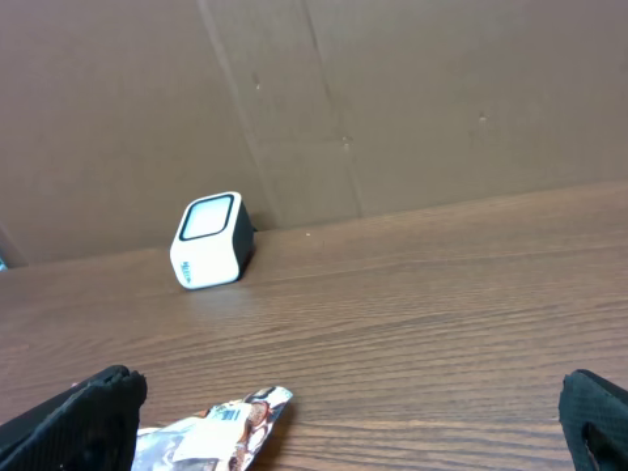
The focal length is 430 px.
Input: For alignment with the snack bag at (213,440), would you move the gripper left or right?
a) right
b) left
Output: b
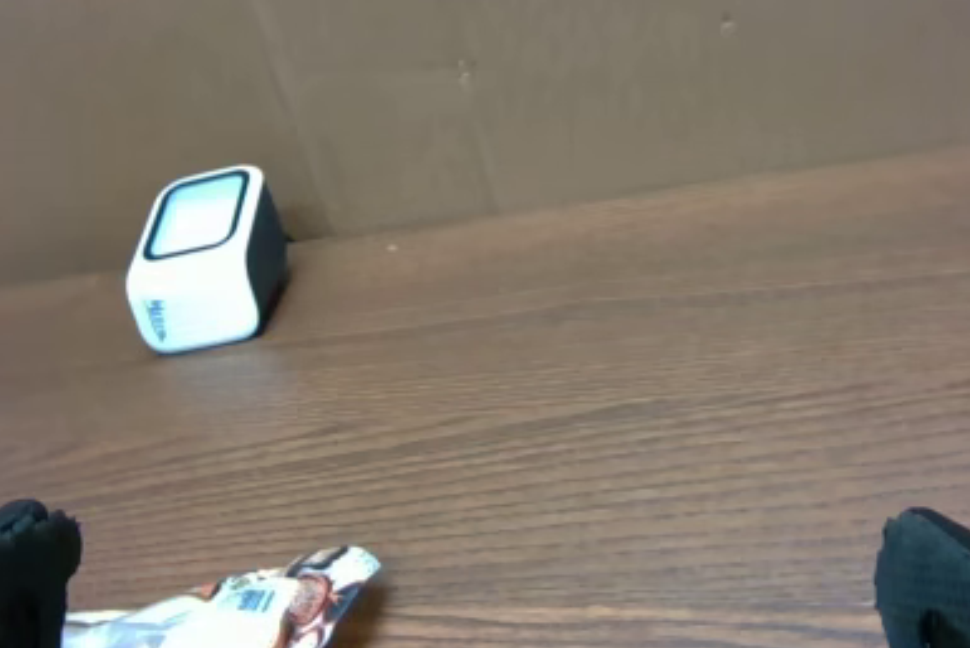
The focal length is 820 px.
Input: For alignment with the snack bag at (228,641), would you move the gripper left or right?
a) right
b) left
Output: b
